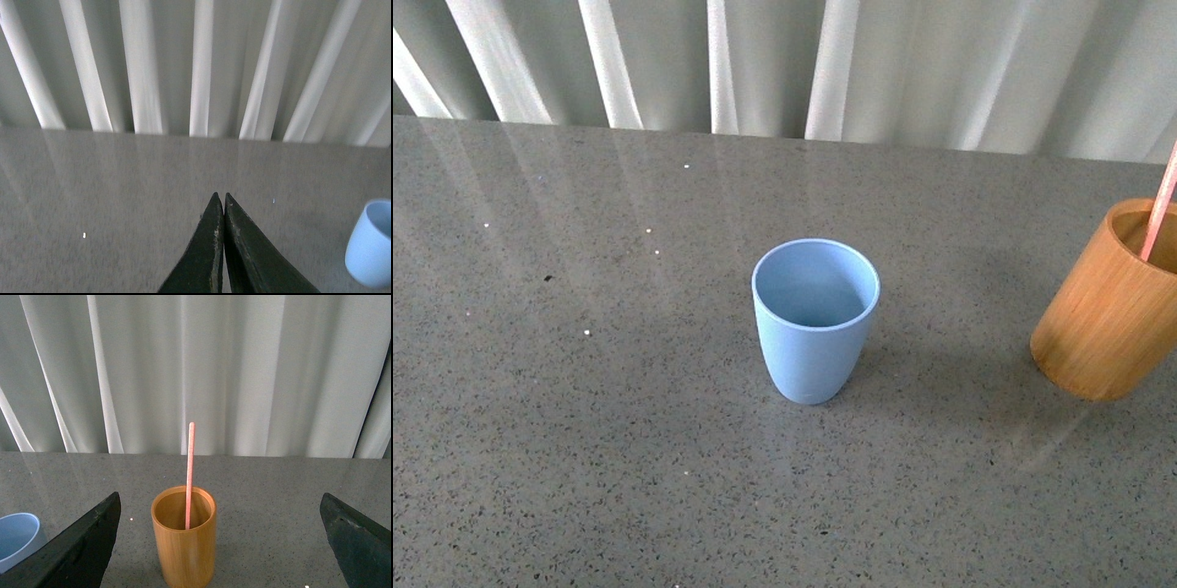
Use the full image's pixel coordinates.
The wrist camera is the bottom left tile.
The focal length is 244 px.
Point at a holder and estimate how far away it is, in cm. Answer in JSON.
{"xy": [183, 535], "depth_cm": 27.9}
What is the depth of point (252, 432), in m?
0.626
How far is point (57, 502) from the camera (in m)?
0.518
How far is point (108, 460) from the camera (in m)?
0.659
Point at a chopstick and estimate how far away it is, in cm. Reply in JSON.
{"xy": [190, 473], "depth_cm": 33.3}
